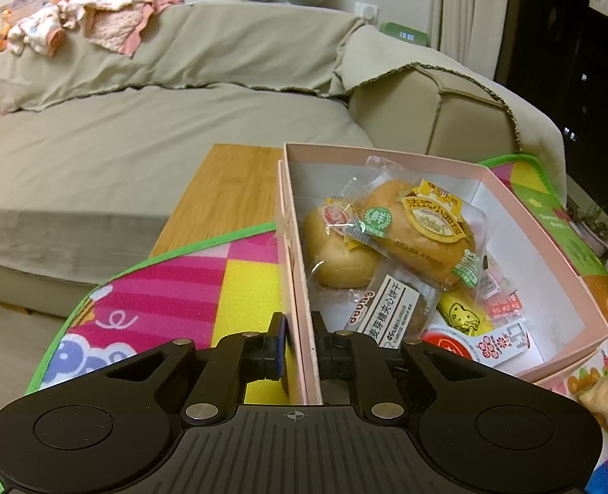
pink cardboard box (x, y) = x=298, y=269
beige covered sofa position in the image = x=167, y=134
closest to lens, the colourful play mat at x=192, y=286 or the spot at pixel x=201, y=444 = spot at pixel x=201, y=444
